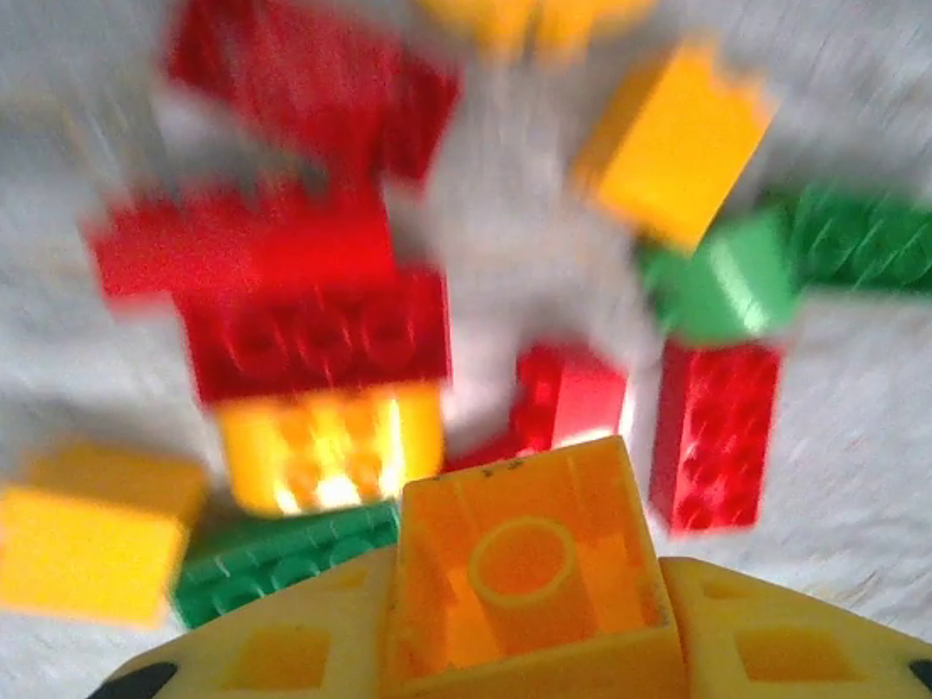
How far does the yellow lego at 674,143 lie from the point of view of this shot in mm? 165
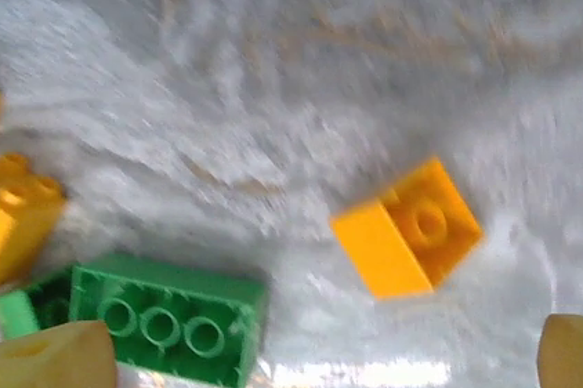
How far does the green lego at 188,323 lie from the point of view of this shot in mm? 182
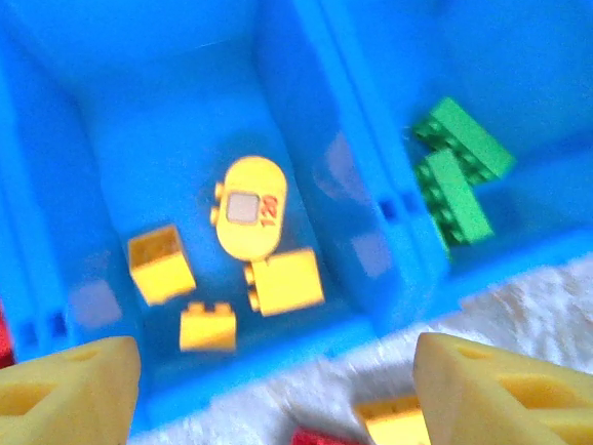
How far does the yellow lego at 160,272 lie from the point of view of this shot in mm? 239
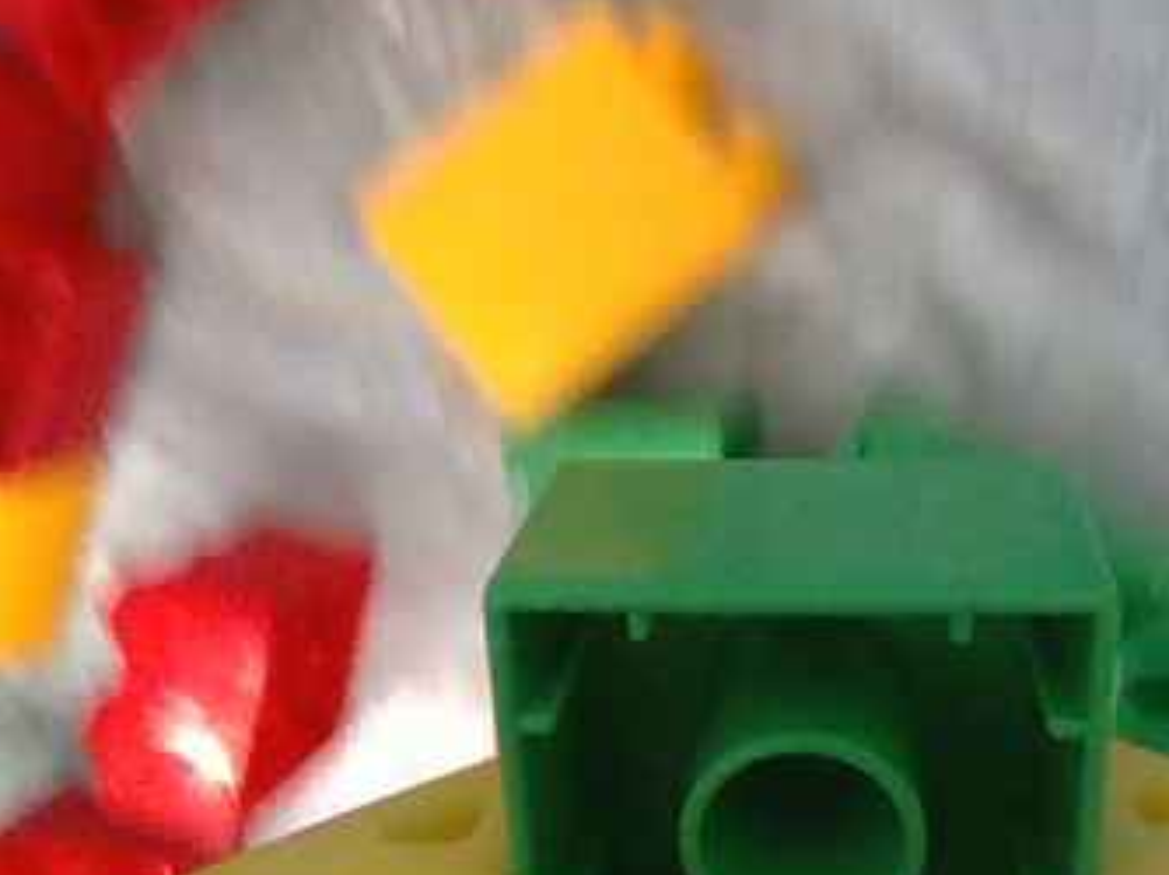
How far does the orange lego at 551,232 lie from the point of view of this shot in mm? 158
